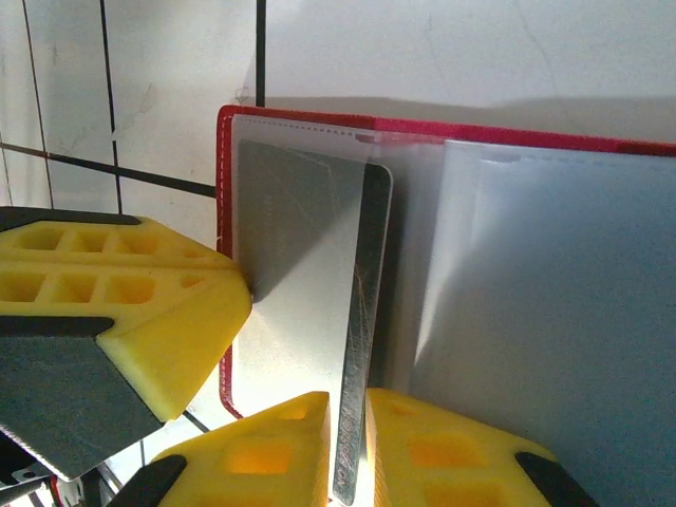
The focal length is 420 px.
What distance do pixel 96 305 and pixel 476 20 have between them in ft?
0.32

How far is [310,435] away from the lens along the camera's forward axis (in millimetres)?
69

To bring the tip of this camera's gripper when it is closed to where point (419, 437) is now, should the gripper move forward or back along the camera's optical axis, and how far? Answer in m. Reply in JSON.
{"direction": "back", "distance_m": 0.024}

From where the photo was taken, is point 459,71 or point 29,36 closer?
point 459,71

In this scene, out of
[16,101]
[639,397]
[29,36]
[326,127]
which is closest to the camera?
[639,397]

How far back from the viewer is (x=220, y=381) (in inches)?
5.81

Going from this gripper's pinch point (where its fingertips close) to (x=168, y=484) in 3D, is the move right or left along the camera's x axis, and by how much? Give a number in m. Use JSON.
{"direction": "left", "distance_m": 0.025}

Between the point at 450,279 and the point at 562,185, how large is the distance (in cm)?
2.6

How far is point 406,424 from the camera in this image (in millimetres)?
72

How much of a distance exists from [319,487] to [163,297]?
58 mm

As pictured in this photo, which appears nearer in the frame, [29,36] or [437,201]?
[437,201]

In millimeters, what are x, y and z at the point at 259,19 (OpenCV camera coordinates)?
(-21, -63, 109)

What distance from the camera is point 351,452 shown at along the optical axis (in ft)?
0.33

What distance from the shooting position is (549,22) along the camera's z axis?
6.6cm

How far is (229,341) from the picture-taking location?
0.12 metres

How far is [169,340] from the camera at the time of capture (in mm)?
97

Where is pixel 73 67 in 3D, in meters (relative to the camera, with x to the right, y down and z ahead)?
(-0.125, -0.090, 0.195)

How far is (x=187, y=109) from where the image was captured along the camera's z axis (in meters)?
0.14

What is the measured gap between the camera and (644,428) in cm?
6.3

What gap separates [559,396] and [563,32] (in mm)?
59

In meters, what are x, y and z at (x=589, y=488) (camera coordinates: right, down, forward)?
(0.043, 0.039, 0.070)

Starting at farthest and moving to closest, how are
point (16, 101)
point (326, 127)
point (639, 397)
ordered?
point (16, 101) > point (326, 127) > point (639, 397)

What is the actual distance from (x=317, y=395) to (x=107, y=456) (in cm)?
6.3

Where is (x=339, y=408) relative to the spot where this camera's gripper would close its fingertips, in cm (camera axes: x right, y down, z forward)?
(-0.2, 0.3, 1.0)

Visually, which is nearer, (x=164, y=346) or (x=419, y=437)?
(x=419, y=437)

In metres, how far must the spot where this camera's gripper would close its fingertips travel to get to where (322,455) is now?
0.02

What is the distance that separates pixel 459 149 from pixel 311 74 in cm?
4.6
